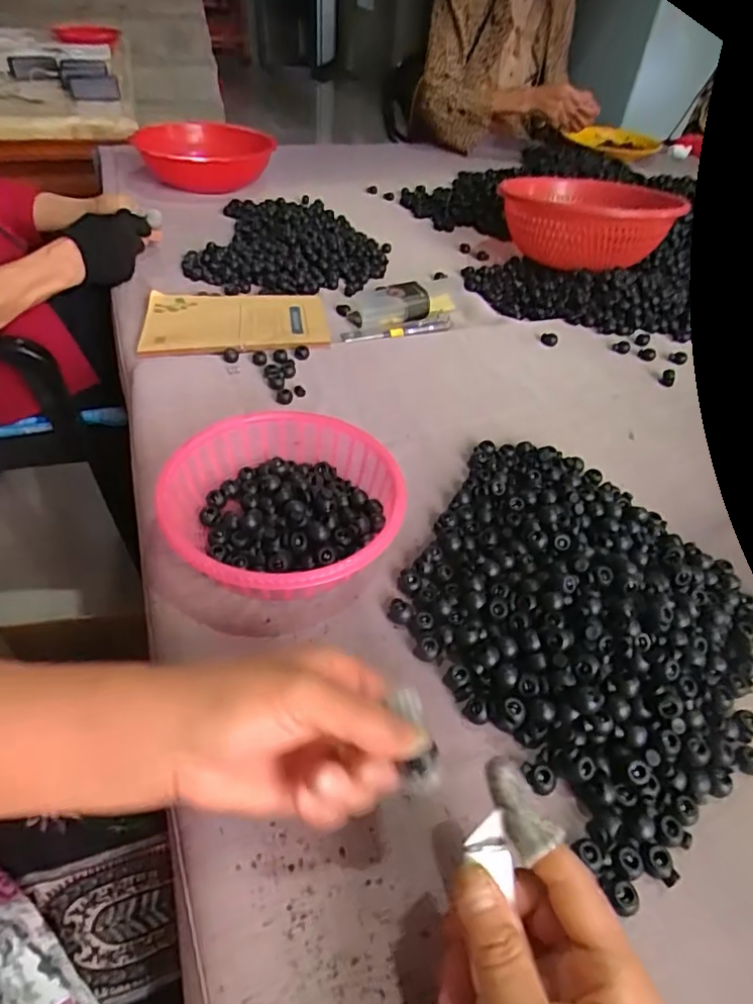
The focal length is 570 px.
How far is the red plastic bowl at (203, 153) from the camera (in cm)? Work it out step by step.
Edge pixels: (130, 144), (276, 144)
True size ≈ 26.7 cm
Size in pixels = 276 - 130 = 146 px
Distance = focal length * true size / size in pixels = 570 * 26.7 / 146 = 104.2 cm
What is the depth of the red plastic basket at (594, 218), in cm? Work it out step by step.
Edge pixels: (498, 194), (690, 205)
True size ≈ 29.4 cm
Size in pixels = sqrt((690 - 498)^2 + (205 - 194)^2) = 192 px
Distance = focal length * true size / size in pixels = 570 * 29.4 / 192 = 87.3 cm
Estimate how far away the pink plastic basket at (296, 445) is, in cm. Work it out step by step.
Edge pixels: (154, 503), (407, 503)
True size ≈ 18.6 cm
Size in pixels = 407 - 154 = 253 px
Distance = focal length * true size / size in pixels = 570 * 18.6 / 253 = 41.9 cm
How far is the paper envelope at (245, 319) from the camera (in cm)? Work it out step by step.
Edge pixels: (142, 323), (328, 323)
True size ≈ 21.9 cm
Size in pixels = 328 - 142 = 186 px
Distance = focal length * true size / size in pixels = 570 * 21.9 / 186 = 67.1 cm
